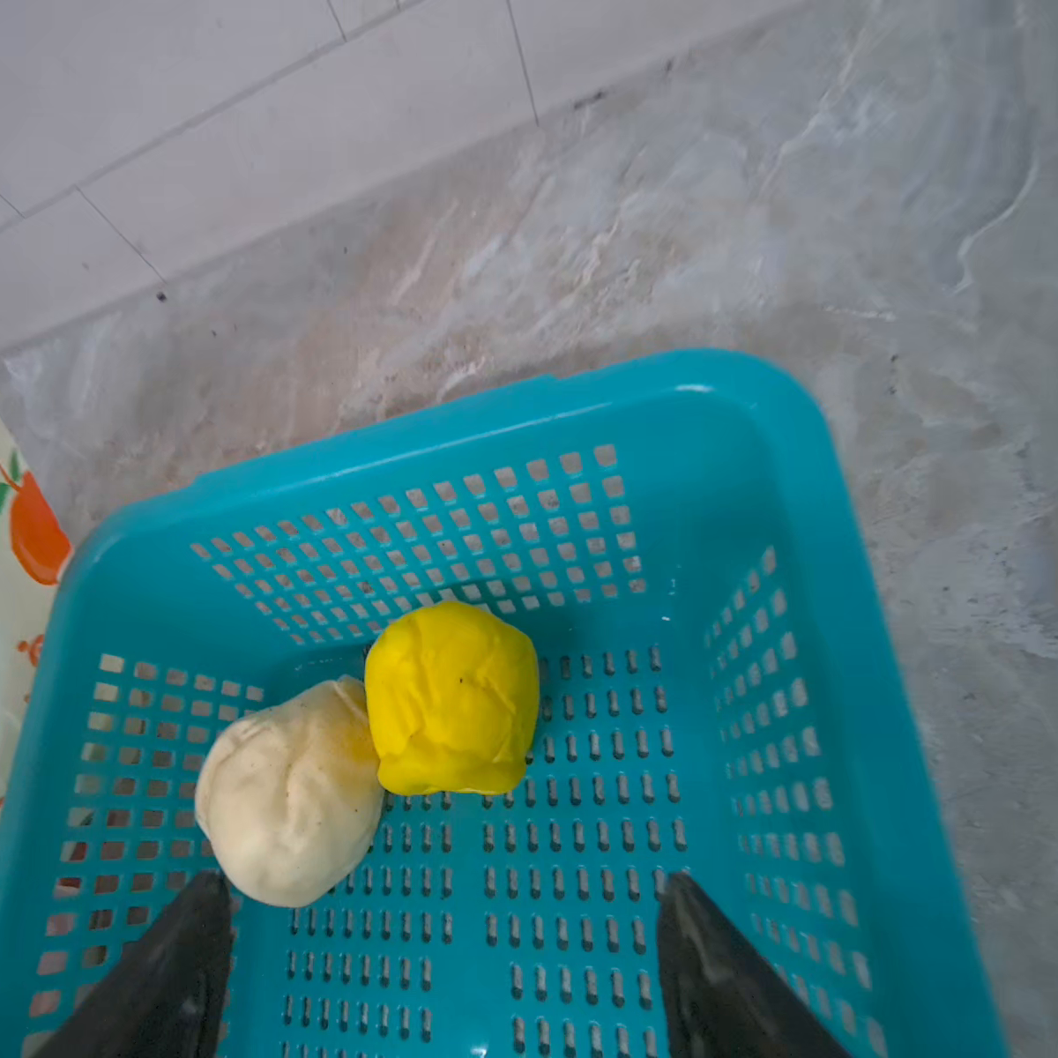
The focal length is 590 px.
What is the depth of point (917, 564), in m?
0.212
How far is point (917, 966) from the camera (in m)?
0.104
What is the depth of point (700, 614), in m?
0.219
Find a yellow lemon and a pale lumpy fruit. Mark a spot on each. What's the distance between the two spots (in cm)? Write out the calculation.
Yellow lemon: at (450, 666), depth ≈ 20.1 cm
Pale lumpy fruit: at (286, 791), depth ≈ 21.3 cm
Difference across the image ≈ 7.3 cm
Depth difference = 21.3 - 20.1 = 1.2 cm
Straight-line distance = √(difference across the image² + depth difference²) = √(7.3² + 1.2²) = 7.4 cm
